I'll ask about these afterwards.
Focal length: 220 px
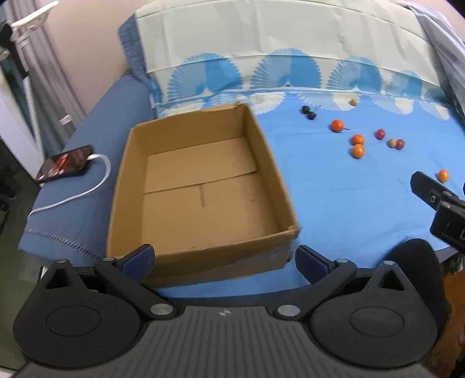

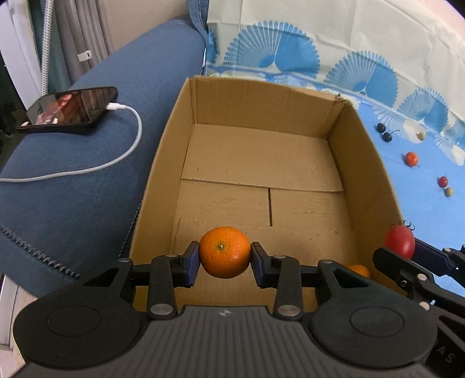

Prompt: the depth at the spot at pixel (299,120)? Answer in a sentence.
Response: The camera sees the spot at pixel (299,120) at a depth of 36.7 cm.

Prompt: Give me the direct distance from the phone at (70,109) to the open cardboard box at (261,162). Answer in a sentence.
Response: Measured in 3D, the distance from the phone at (70,109) to the open cardboard box at (261,162) is 29.9 cm.

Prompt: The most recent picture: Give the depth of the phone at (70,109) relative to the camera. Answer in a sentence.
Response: The camera sees the phone at (70,109) at a depth of 20.0 cm.

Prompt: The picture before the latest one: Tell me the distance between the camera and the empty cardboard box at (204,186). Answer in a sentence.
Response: The empty cardboard box at (204,186) sits 47.4 cm from the camera.

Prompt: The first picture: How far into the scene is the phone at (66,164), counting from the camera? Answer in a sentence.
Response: From the lens, the phone at (66,164) is about 36.3 cm away.

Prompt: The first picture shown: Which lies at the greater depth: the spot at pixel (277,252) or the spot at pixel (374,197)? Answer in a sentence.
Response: Between the spot at pixel (277,252) and the spot at pixel (374,197), the one lying at greater depth is the spot at pixel (374,197).

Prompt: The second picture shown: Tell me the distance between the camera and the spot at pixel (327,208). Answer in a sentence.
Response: From the lens, the spot at pixel (327,208) is about 31.3 cm away.

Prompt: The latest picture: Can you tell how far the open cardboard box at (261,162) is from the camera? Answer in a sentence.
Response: Looking through the camera, the open cardboard box at (261,162) is about 35.3 cm away.

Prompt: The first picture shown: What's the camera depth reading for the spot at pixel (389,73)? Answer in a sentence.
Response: In camera coordinates, the spot at pixel (389,73) has a depth of 60.3 cm.

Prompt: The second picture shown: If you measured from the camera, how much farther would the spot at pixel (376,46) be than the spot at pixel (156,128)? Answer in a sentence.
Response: Depth-wise, the spot at pixel (376,46) exceeds the spot at pixel (156,128) by 12.0 cm.

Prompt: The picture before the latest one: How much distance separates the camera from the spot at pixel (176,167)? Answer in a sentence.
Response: The distance between the lens and the spot at pixel (176,167) is 51.7 cm.

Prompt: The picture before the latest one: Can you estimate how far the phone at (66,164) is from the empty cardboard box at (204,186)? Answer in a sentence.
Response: From the empty cardboard box at (204,186) to the phone at (66,164) it is 31.4 cm.

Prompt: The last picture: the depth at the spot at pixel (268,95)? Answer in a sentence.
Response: The photo places the spot at pixel (268,95) at a depth of 33.2 cm.

